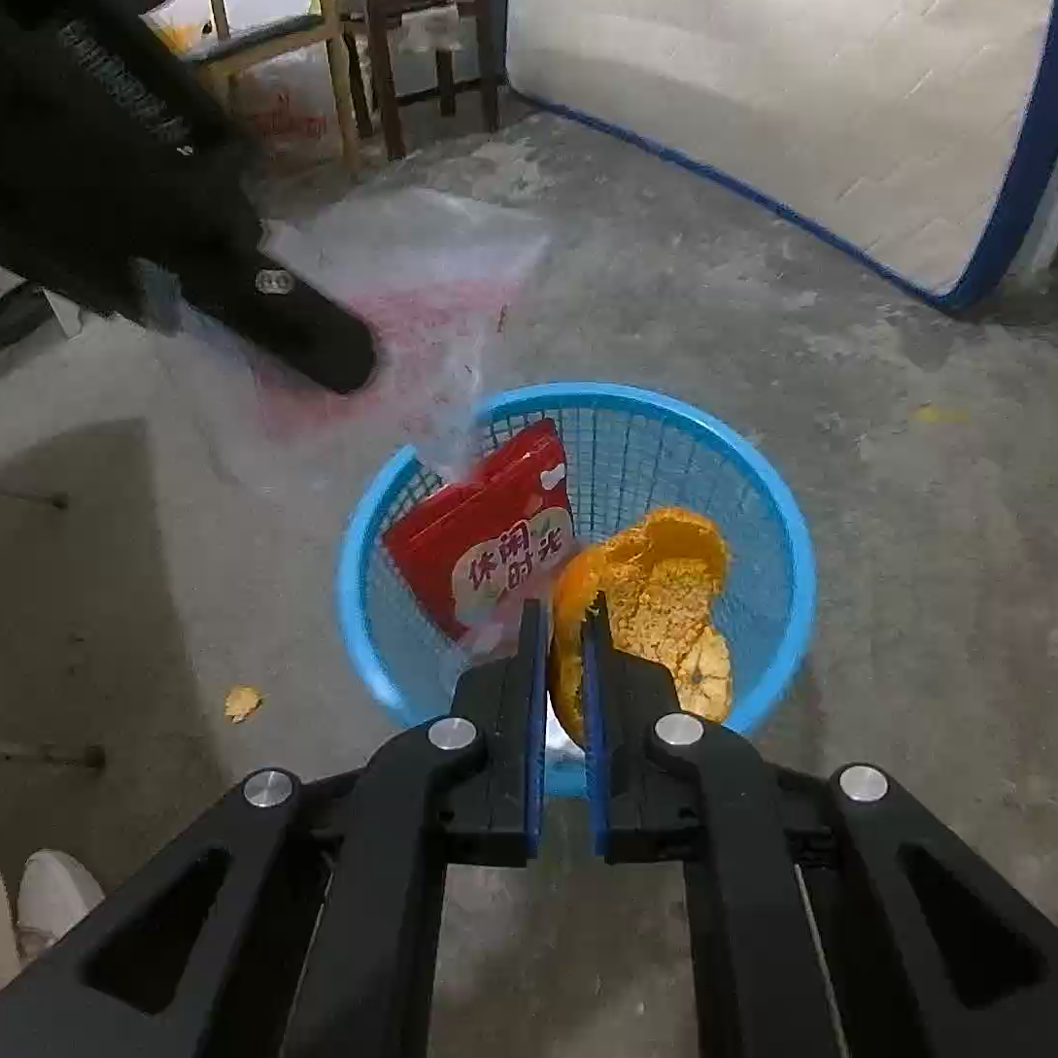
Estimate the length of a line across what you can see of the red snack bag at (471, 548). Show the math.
Physical size: about 12.4 cm
Edge pixels: (412, 590), (565, 483)
Apparent size = sqrt((565 - 412)^2 + (590 - 483)^2) = 187 px
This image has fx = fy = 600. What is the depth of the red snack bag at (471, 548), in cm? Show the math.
Distance = focal length * physical size / apparent size = 600 * 12.4 / 187 = 39.8 cm
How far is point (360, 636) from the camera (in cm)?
29.1
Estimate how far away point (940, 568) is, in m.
0.517
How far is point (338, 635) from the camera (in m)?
0.507
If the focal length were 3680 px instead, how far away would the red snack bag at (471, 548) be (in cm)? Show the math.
Distance = focal length * physical size / apparent size = 3680 * 12.4 / 187 = 244.0 cm
